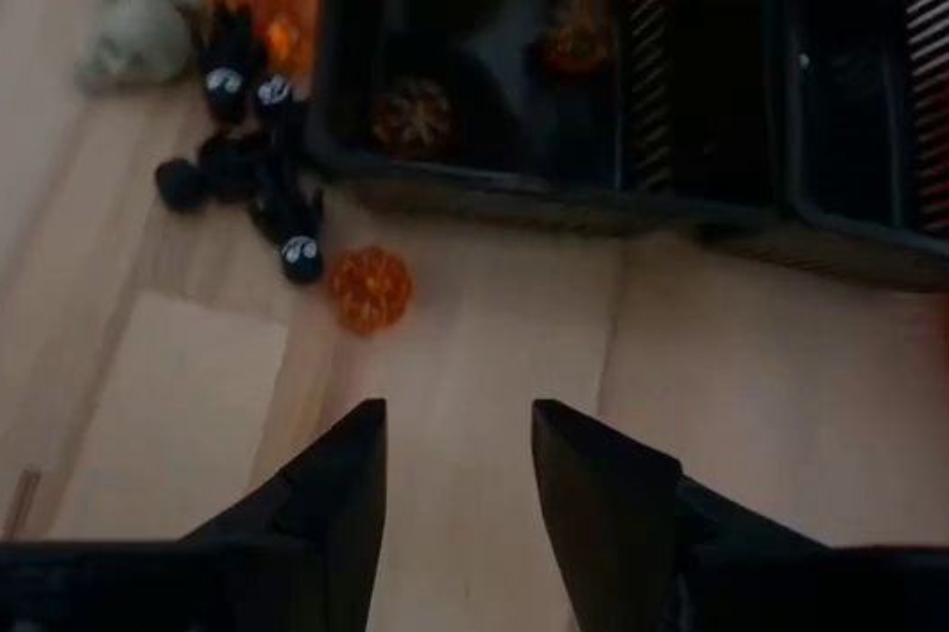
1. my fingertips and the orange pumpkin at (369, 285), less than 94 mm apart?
yep
